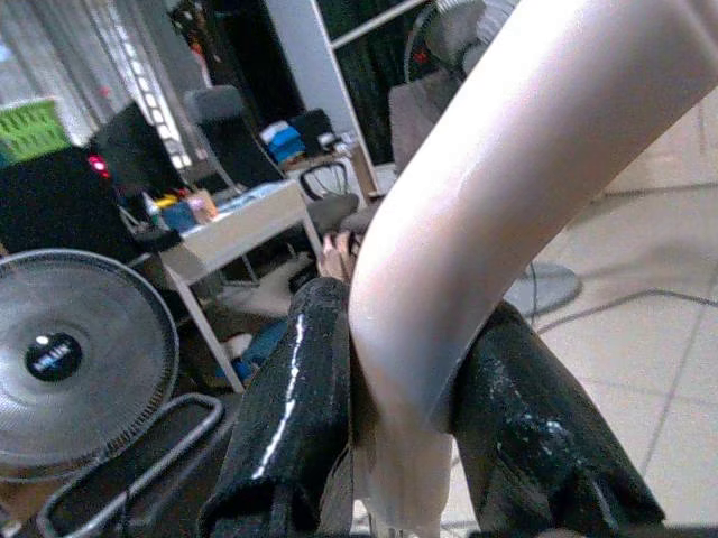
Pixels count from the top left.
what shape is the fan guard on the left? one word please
round
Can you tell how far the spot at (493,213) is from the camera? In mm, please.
The estimated depth of the spot at (493,213) from the camera is 61 millimeters.
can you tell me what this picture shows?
it's a tilted view of a cluttered room with a desk, chairs, fans and a tiled floor, with black gripper jaws and a big pale, smooth curved object in front.
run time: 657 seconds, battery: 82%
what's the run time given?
the run time is 657 seconds.
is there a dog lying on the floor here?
no, there's no dog on the floor.
